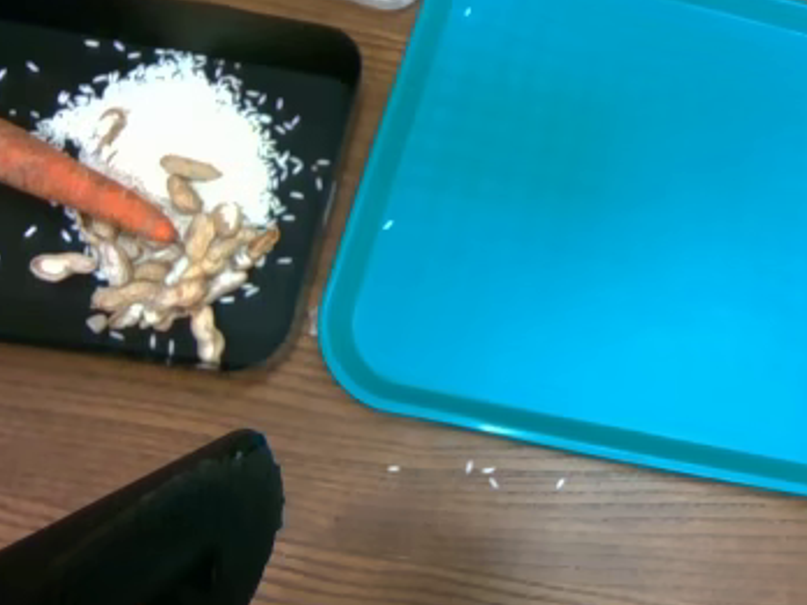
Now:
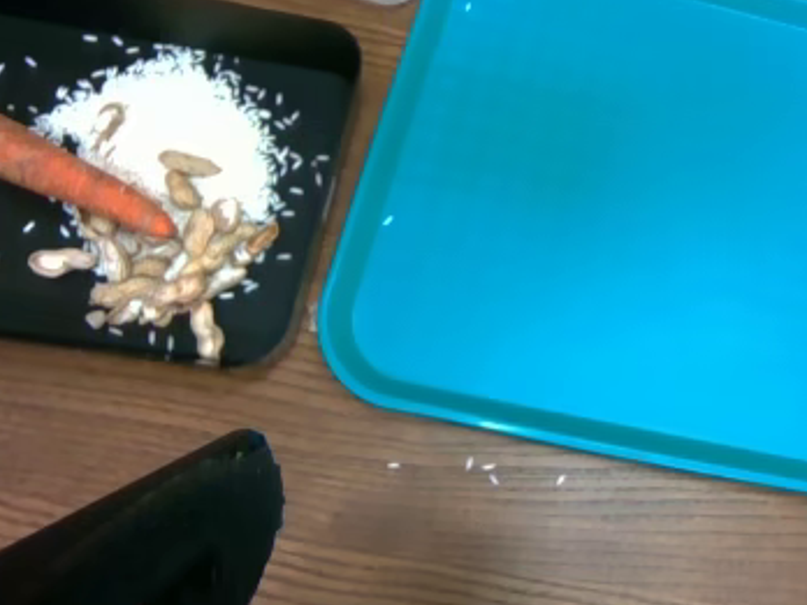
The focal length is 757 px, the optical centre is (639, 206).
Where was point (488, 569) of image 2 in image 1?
[487, 572]
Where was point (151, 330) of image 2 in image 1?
[152, 334]
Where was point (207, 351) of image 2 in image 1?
[208, 355]
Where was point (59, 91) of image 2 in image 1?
[60, 96]
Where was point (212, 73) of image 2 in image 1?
[213, 77]
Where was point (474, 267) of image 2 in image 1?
[473, 271]
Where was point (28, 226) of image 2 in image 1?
[30, 230]
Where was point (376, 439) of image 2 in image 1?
[376, 442]
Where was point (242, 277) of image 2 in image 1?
[242, 281]
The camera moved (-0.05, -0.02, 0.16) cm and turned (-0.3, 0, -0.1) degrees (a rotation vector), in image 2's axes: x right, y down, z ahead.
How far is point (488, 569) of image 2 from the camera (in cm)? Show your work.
Same point in image 1: (487, 572)
Lens distortion: small
Without the rotation = (487, 572) rotated by (0.3, 0, 0.1) degrees = (487, 567)
Disparity in y = 567 − 569 = -2 px, too small to triangulate
Depth by eye ≈ 35.6 cm
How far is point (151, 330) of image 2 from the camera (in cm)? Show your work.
Same point in image 1: (152, 334)
Lens distortion: small
Without the rotation = (152, 334) rotated by (0.3, 0, 0.1) degrees = (152, 329)
Disparity in x = 152 − 151 = 1 px, too small to triangulate
Depth by eye ≈ 36.6 cm
